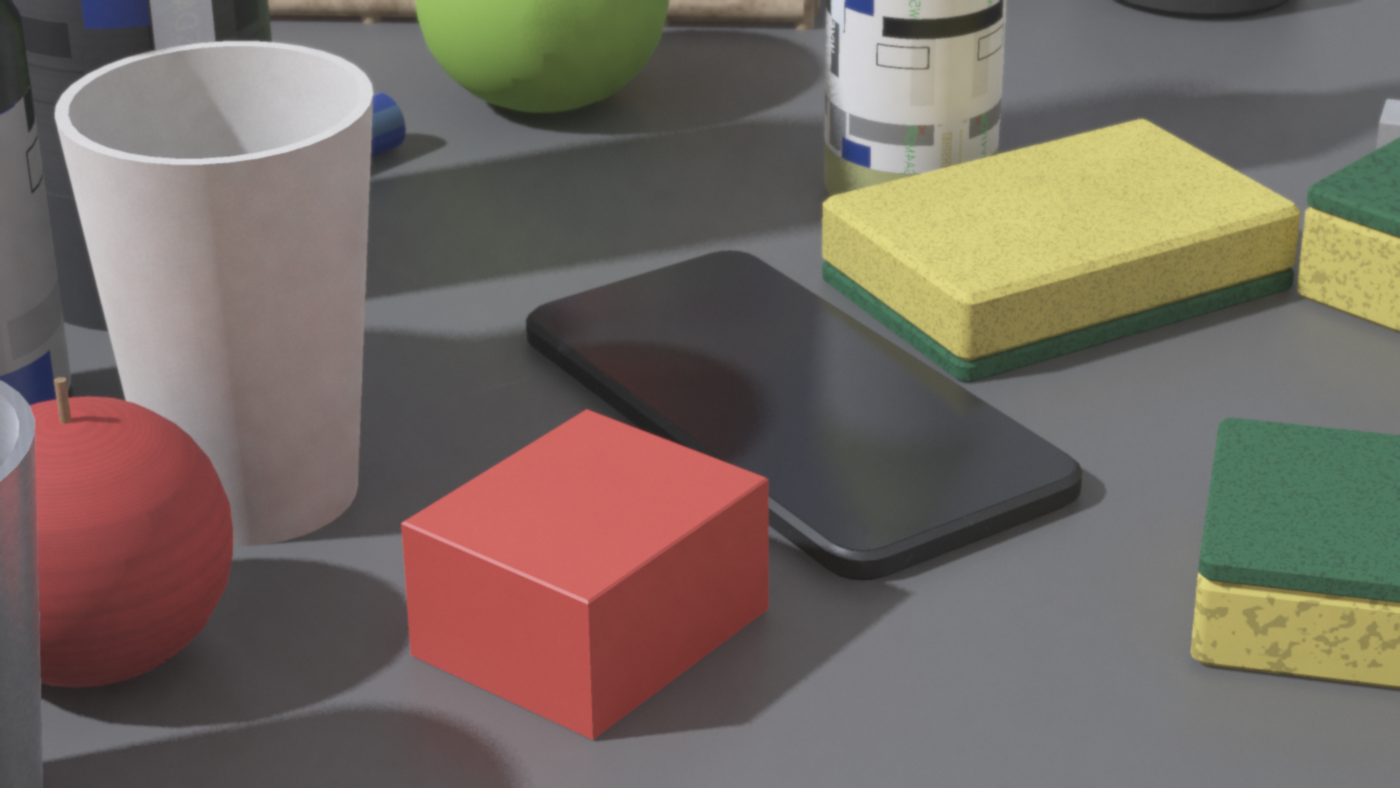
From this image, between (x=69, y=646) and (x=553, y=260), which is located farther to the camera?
(x=553, y=260)

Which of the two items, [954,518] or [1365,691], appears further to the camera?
[954,518]

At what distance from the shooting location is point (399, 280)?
31.04 inches

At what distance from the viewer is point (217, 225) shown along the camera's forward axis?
612 mm

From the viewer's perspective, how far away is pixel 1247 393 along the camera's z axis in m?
0.725

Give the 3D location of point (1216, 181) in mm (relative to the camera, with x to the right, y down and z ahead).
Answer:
(147, -61, 780)

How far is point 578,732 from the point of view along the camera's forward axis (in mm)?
594

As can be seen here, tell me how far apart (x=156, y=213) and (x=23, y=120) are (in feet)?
0.228

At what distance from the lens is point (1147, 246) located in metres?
0.744

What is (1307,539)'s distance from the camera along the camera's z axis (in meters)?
0.607

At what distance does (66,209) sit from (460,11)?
16.1cm

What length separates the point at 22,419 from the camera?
52.3 cm

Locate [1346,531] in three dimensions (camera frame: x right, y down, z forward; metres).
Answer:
(0.144, 0.031, 0.610)

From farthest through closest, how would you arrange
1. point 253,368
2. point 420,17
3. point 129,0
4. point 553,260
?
point 420,17, point 553,260, point 129,0, point 253,368

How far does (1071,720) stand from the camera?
0.598 m

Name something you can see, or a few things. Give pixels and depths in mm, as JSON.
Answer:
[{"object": "cup", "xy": [235, 259], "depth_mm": 618}, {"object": "block", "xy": [587, 570], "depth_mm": 586}]

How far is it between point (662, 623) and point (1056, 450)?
0.436 ft

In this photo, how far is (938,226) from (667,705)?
0.204 m
